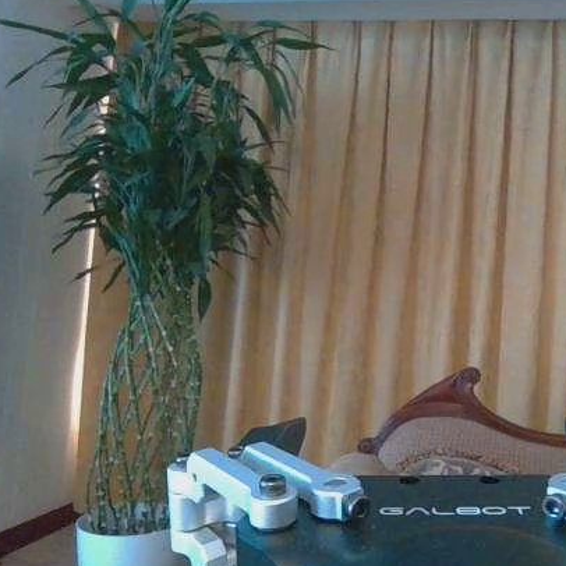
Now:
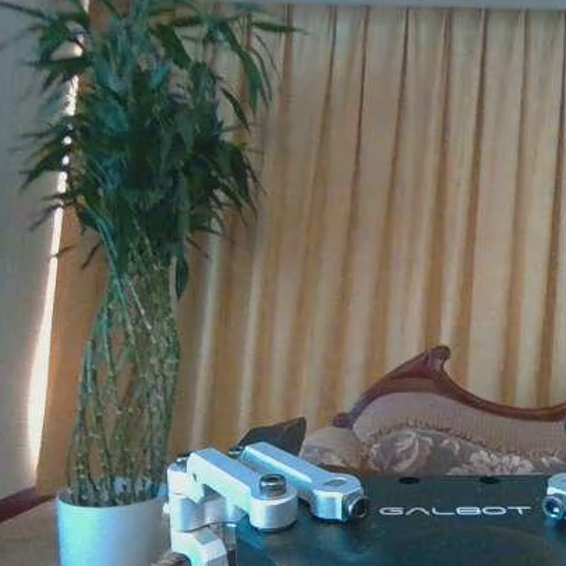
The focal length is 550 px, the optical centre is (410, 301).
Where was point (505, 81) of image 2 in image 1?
[533, 94]
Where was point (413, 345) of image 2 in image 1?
[440, 368]
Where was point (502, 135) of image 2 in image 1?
[531, 149]
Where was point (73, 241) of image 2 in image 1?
[96, 263]
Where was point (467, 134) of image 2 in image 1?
[495, 149]
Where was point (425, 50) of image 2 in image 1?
[451, 65]
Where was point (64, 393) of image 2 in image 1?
[89, 415]
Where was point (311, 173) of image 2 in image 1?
[335, 191]
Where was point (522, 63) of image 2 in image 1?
[550, 75]
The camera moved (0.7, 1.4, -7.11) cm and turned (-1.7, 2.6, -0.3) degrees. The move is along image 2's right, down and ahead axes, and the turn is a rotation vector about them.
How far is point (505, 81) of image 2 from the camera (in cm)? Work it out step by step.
Same point in image 1: (533, 94)
Lens distortion: small
Corrected for the turn = (533, 94) rotated by (1.7, -2.6, 0.3) degrees = (509, 78)
Parallax in x = 509 - 505 = 4 px, too small to triangulate
Depth ~ 236.6 cm
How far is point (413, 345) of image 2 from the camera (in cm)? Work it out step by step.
Same point in image 1: (440, 368)
Lens distortion: small
Corrected for the turn = (440, 368) rotated by (1.7, -2.6, 0.3) degrees = (415, 351)
Parallax in y = 351 - 345 = 6 px, too small to triangulate
Depth ~ 234.8 cm
